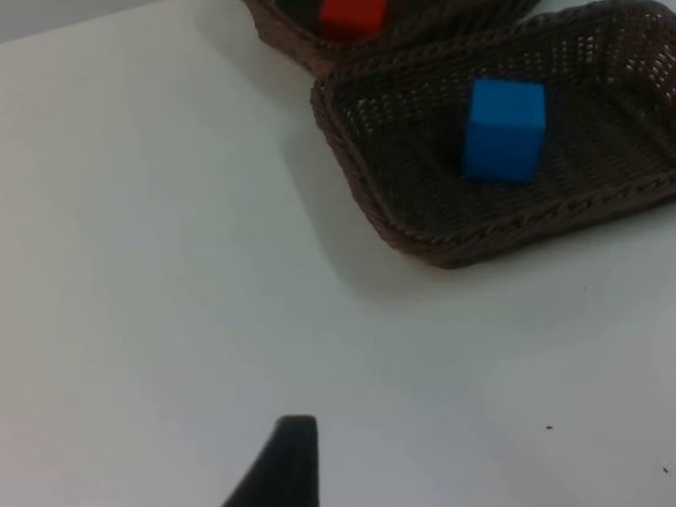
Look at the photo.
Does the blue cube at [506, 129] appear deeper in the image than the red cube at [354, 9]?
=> no
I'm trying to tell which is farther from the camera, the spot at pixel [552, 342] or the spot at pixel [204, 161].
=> The more distant is the spot at pixel [204, 161].
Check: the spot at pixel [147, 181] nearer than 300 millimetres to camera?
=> no
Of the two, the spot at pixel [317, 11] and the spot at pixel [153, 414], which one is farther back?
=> The farther one is the spot at pixel [317, 11].
